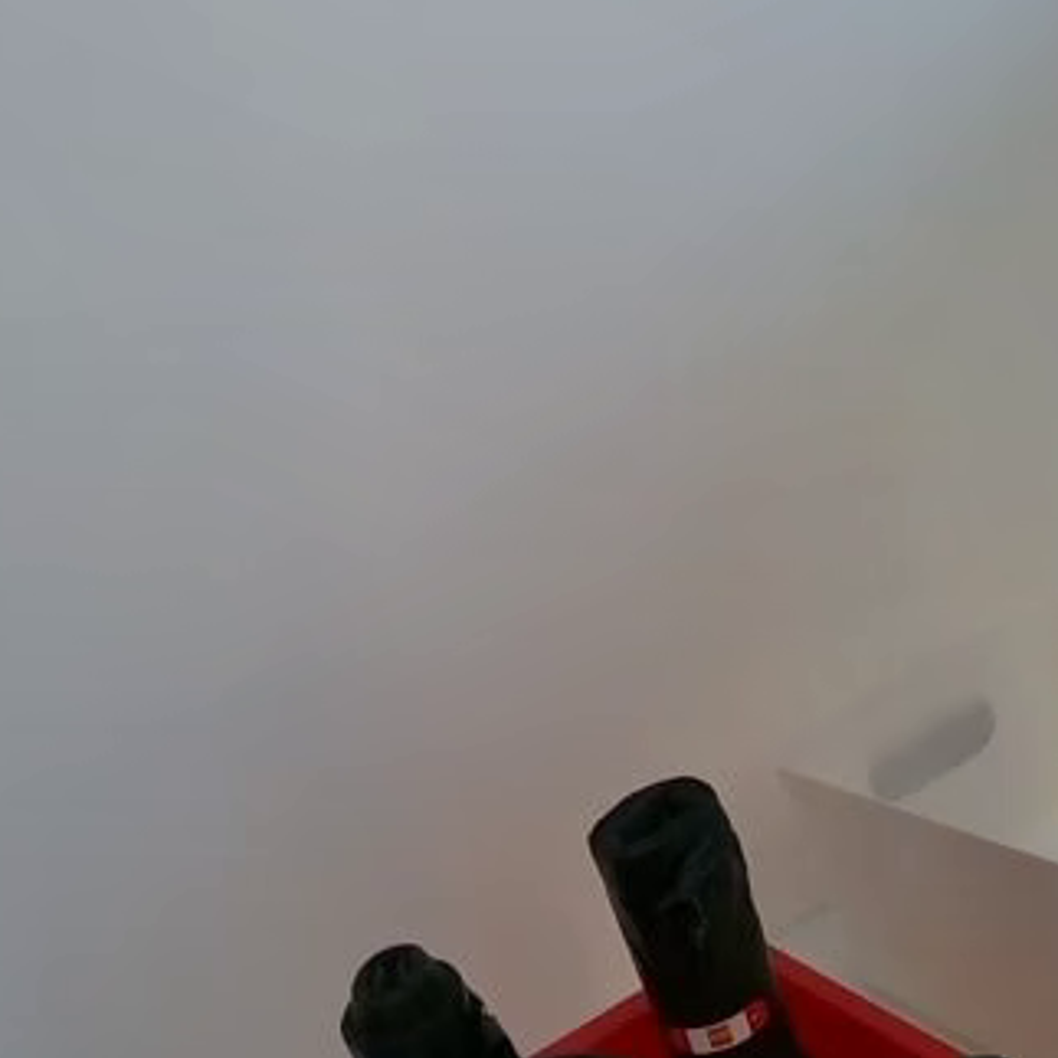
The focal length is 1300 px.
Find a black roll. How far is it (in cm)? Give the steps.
Pixel: (666, 846)
Edges: (665, 1024), (775, 981)
Span in the image = sqrt((775 - 665)^2 + (1024 - 981)^2) = 118 px
Physical span: about 3.9 cm
Depth = focal length * physical span / span in the image = 1300 * 3.9 / 118 = 43.0 cm
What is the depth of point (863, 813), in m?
0.485
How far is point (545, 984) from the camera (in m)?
0.574
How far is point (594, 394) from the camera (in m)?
0.537
